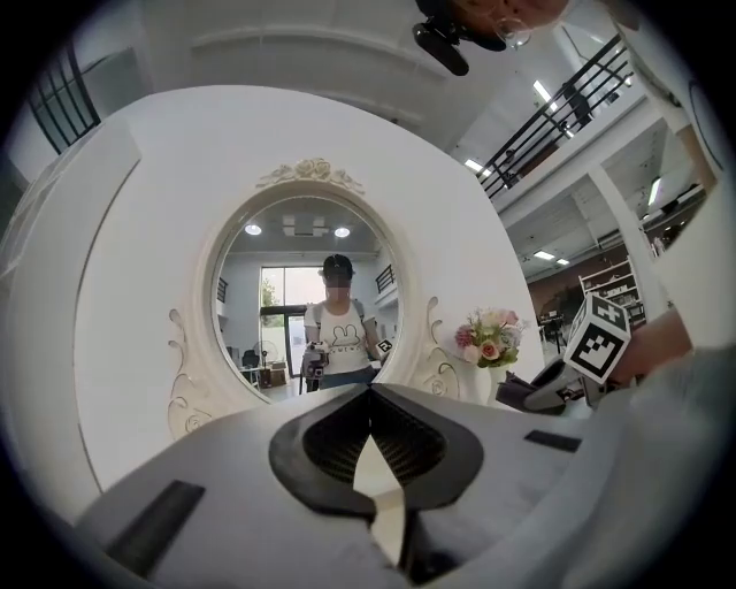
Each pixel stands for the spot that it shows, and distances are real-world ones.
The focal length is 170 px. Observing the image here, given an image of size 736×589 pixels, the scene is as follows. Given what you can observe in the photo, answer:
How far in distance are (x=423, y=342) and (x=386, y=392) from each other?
1.081ft

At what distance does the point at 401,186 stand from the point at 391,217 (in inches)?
8.03

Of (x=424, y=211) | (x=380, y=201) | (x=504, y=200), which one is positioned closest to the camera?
(x=380, y=201)

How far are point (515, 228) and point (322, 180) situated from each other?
10.980 feet

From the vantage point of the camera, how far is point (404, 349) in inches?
14.90

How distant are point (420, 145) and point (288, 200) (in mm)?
898

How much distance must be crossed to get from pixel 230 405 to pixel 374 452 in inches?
11.35

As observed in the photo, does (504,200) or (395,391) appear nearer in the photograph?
(395,391)

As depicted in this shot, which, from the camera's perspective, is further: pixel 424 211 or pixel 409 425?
pixel 424 211

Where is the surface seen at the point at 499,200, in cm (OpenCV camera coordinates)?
(223.6, -159.8, 232.5)

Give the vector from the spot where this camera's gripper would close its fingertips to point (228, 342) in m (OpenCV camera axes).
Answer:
(-0.293, 0.044, 0.182)

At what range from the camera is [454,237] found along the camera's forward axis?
0.586 meters

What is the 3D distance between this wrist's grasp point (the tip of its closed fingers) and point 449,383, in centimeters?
37.7

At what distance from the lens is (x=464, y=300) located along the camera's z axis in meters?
0.492

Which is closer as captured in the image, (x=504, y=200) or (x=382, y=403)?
(x=382, y=403)

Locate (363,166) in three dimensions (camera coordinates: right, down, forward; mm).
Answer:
(-15, -466, 546)

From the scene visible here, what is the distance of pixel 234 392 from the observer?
0.790 feet

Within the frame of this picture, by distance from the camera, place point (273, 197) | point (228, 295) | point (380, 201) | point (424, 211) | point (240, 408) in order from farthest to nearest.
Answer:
point (424, 211)
point (380, 201)
point (273, 197)
point (228, 295)
point (240, 408)

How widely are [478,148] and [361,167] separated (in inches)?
206.56

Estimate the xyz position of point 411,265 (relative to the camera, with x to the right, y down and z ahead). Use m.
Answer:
(0.113, -0.077, 0.444)

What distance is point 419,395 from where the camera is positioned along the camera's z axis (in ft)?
0.290

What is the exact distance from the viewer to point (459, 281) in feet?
1.684

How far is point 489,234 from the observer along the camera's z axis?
72.6 centimetres

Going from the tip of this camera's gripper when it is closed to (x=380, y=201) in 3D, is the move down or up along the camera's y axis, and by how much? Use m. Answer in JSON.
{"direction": "up", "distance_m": 0.332}

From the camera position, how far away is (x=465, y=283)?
0.523 m

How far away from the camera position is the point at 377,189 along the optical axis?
0.518m

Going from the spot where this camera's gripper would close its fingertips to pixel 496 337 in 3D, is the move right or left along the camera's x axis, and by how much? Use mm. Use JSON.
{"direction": "right", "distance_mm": 276}
